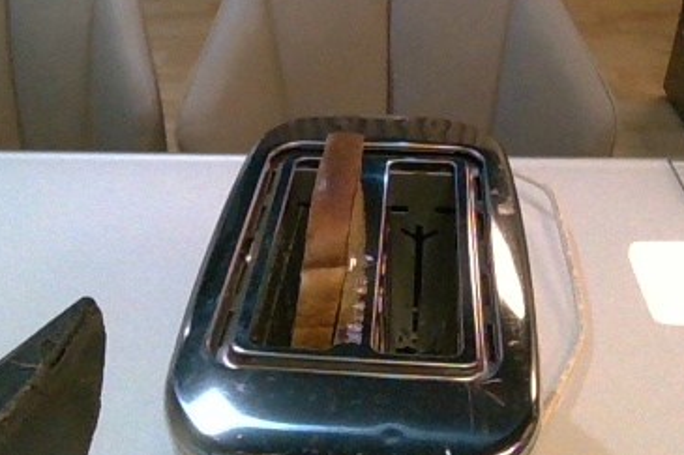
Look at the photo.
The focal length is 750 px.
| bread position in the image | 338,234 |
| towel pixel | Not visible. |
